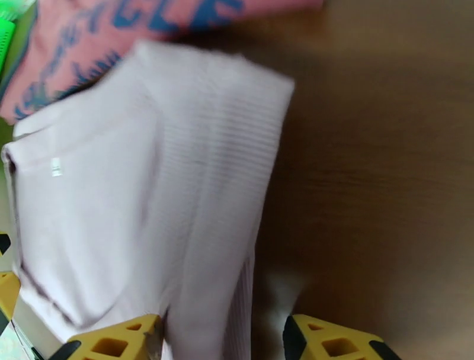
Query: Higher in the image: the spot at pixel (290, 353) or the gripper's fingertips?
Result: The gripper's fingertips
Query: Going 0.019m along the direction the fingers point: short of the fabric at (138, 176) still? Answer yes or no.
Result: Yes
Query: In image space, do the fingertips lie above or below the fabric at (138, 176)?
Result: Below
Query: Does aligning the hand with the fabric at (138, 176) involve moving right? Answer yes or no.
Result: No
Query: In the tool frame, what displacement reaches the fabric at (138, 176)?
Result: 0.044m left / 0.043m up / 0.043m forward
